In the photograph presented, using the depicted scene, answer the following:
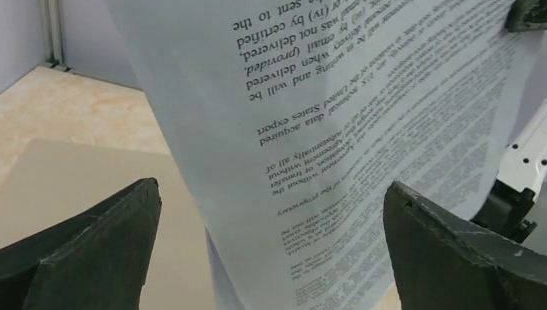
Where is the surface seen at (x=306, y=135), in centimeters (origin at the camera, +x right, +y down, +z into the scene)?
(0.9, -0.6, 12.3)

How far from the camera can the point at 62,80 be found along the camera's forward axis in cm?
78.9

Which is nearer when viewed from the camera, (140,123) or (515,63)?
(515,63)

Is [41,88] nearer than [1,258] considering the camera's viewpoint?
No

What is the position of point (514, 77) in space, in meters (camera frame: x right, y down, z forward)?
(0.122, -0.039, 0.218)

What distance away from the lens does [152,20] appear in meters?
0.085

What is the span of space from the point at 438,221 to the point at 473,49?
0.093 metres

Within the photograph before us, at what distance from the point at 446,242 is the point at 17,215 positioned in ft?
1.892

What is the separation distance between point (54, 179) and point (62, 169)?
0.023 m

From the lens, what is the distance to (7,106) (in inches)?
27.68

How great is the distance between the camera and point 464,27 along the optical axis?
15.2 centimetres

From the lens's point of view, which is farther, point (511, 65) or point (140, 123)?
point (140, 123)

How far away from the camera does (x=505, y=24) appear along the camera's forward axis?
0.184m

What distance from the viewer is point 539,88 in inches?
30.50

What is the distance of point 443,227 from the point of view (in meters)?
0.102

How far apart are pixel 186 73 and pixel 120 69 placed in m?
0.867

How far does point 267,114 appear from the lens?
112 millimetres

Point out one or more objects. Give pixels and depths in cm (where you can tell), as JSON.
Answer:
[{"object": "folder", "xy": [66, 186], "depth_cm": 59.5}, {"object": "files", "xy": [356, 97]}]
